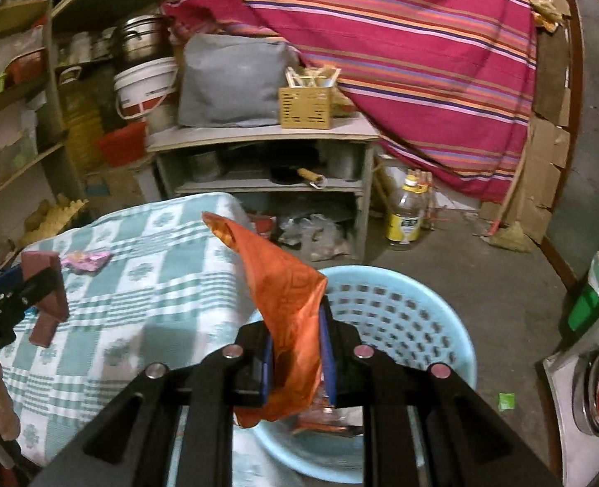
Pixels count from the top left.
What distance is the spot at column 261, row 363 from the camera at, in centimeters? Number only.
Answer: 7.6
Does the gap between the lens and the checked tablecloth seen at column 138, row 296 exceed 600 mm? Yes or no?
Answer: No
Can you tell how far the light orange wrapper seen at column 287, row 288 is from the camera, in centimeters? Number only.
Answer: 10.9
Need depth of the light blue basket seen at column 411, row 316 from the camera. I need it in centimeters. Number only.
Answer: 31.0
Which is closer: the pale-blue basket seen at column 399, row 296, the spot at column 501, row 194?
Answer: pale-blue basket seen at column 399, row 296
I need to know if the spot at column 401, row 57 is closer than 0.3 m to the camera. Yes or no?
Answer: No
